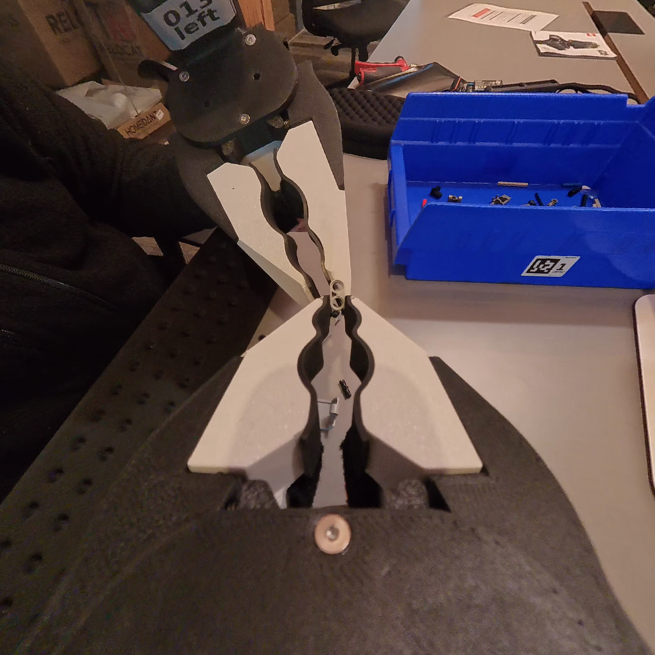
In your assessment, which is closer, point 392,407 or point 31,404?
point 392,407

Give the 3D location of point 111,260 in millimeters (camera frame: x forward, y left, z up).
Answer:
(280, 196, 61)

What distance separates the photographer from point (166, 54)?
157.1 cm

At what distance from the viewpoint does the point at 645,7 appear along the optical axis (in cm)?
261.8

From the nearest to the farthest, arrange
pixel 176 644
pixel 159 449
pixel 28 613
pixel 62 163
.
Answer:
1. pixel 176 644
2. pixel 159 449
3. pixel 28 613
4. pixel 62 163

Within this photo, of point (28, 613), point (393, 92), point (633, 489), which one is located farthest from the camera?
point (393, 92)

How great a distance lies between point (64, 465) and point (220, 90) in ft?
0.862

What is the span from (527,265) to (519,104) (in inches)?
8.09

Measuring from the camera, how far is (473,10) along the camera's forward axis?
97.3 centimetres

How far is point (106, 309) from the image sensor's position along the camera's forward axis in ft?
0.834

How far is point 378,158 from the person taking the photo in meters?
0.461

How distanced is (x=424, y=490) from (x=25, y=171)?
1.180ft

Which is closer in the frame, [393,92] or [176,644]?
[176,644]

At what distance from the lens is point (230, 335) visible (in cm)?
27.6

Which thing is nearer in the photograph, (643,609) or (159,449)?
(159,449)

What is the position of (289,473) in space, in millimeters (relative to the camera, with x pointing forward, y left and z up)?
(71, 9, -35)

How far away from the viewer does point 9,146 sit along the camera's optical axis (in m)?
0.234

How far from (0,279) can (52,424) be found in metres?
0.111

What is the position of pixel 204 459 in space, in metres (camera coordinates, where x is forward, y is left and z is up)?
(0.065, 0.026, -0.029)

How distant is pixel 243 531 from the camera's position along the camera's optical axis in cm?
5.0

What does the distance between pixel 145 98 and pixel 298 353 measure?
8.893ft

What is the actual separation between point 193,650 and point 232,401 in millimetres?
46

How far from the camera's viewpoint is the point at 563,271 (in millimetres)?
291
